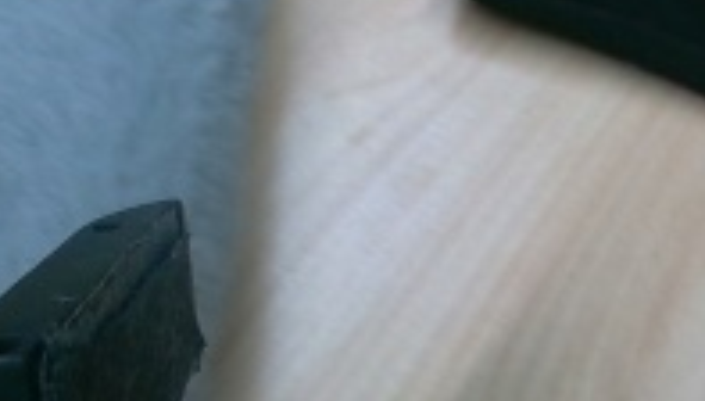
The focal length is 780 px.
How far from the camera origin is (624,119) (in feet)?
0.601

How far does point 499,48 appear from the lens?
0.196 meters

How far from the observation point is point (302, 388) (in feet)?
0.536

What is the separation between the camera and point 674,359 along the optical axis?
157 millimetres

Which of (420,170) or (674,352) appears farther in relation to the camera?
(420,170)

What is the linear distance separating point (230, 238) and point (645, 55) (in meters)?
0.106

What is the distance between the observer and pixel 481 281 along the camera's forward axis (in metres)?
0.169

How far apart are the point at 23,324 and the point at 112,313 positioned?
1.0 centimetres

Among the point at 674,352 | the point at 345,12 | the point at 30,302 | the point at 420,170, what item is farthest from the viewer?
the point at 345,12

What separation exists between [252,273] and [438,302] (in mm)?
42

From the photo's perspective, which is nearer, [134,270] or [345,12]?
[134,270]

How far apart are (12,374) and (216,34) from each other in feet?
0.389

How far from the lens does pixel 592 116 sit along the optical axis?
0.605ft

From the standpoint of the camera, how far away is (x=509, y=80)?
0.627ft

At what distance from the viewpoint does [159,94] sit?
6.76 inches

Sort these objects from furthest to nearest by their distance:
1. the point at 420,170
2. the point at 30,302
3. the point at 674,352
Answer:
the point at 420,170 > the point at 674,352 > the point at 30,302

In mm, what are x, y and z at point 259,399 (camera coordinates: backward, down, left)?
(-163, 42, 19)

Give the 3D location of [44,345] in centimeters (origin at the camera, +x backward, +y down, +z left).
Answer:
(-7.3, 1.3, 2.8)

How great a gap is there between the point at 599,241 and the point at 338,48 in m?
0.081

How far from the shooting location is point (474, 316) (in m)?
0.166

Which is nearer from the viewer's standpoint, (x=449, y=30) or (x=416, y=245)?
(x=416, y=245)

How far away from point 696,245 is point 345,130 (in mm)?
86

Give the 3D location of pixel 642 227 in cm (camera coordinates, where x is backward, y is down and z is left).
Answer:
(-17.1, 0.6, -6.6)
